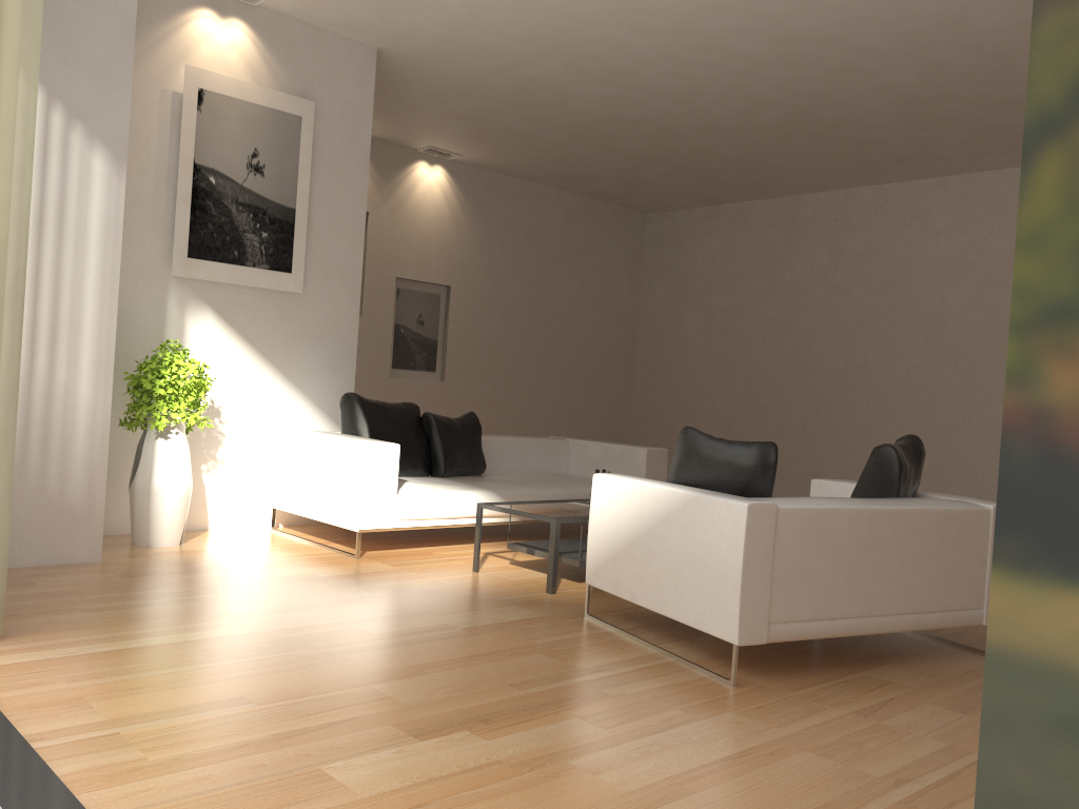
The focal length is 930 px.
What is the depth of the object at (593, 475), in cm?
583.6
